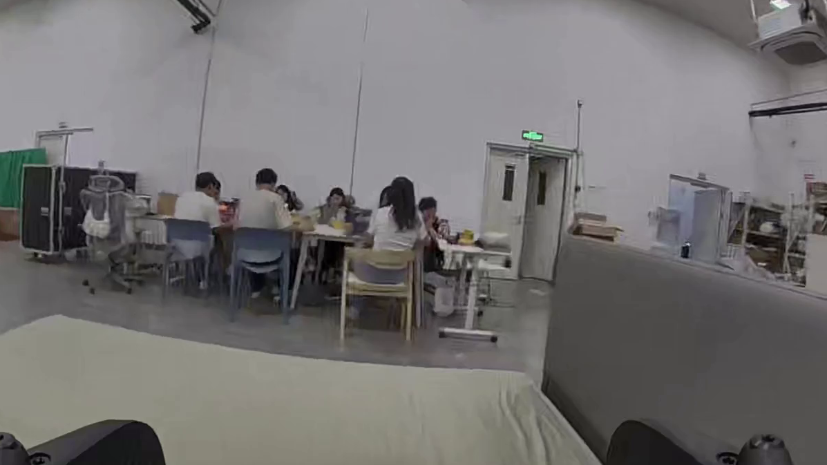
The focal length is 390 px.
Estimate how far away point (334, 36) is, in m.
5.762
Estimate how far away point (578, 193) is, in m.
6.081
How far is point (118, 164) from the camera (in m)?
5.923
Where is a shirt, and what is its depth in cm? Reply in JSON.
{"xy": [387, 235], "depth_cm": 292.3}
